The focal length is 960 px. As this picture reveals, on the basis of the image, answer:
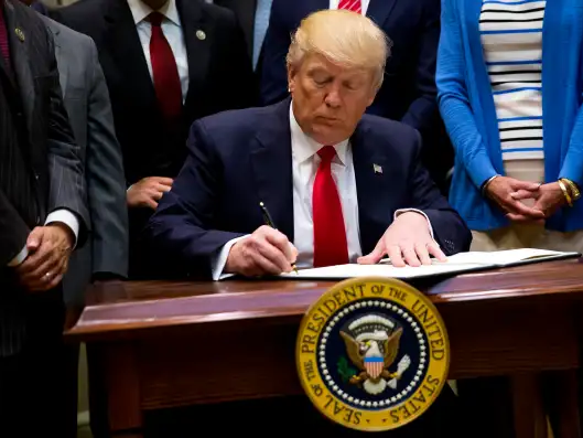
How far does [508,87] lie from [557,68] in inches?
5.6

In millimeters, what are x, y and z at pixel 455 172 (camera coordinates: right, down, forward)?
(485, -137, 2830)

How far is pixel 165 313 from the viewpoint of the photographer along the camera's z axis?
1.53 metres

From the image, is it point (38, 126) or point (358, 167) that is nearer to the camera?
point (38, 126)

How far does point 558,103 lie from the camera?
2683 millimetres

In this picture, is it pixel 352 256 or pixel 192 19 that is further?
pixel 192 19

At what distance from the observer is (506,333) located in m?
1.65

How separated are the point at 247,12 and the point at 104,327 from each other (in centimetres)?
189

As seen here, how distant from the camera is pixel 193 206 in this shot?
2.25 metres

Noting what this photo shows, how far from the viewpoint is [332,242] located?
7.29ft

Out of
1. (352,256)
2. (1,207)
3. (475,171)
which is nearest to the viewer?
(1,207)

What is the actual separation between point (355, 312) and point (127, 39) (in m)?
1.56

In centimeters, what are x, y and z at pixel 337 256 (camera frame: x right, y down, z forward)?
(11, 9, 223)

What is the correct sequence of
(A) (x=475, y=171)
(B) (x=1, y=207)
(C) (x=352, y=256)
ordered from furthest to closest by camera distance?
(A) (x=475, y=171), (C) (x=352, y=256), (B) (x=1, y=207)

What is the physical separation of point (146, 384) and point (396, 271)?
0.49 m

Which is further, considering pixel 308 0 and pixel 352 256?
pixel 308 0

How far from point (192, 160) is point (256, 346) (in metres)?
0.84

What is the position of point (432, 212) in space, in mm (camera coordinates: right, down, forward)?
(334, -16, 2272)

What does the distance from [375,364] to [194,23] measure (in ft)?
5.44

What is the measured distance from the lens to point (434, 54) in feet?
9.66

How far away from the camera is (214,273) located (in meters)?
1.98

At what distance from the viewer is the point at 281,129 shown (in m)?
2.33

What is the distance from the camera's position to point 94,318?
1.51 m
